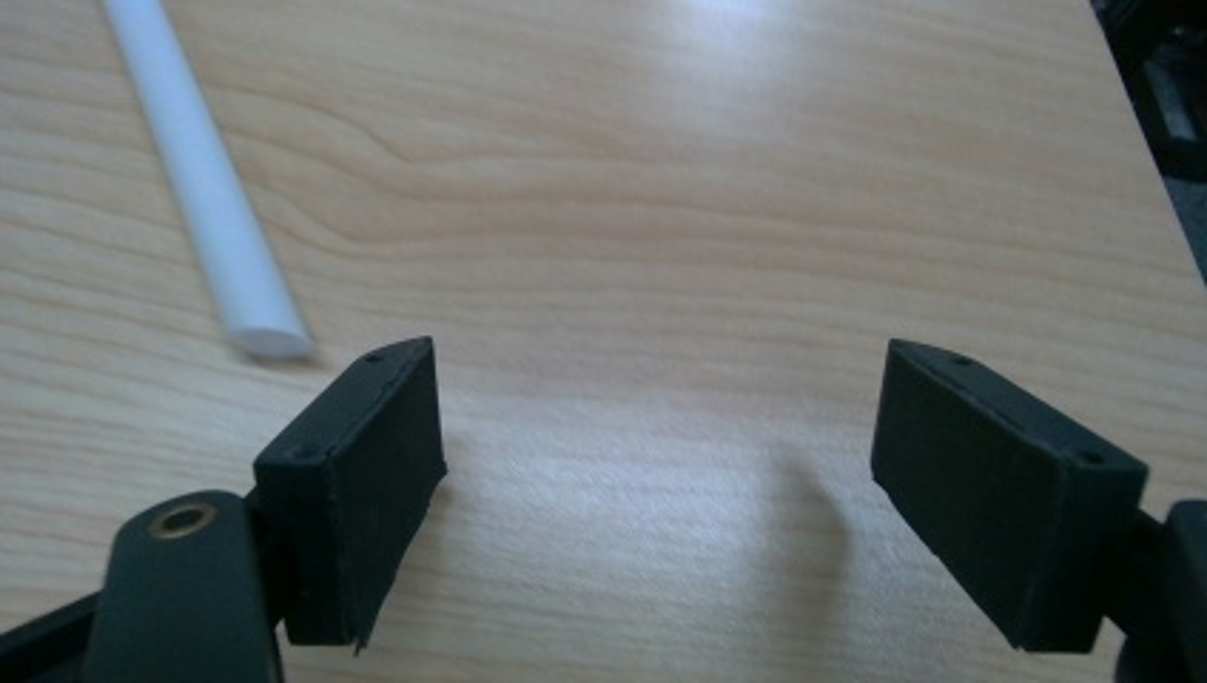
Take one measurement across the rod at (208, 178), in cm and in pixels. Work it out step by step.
Physical size ~ 1.2 cm
Opposite edges: (175, 193), (232, 168)
Size in pixels = sqrt((232 - 175)**2 + (193 - 168)**2) = 62 px
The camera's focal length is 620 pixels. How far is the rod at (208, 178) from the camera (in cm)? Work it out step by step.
Depth = focal length * physical size / size in pixels = 620 * 1.2 / 62 = 12.0 cm
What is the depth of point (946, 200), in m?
0.15
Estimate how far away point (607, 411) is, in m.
0.12
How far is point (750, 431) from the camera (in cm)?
11.9
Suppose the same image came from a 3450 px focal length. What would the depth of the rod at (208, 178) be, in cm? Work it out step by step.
Depth = focal length * physical size / size in pixels = 3450 * 1.2 / 62 = 66.8 cm
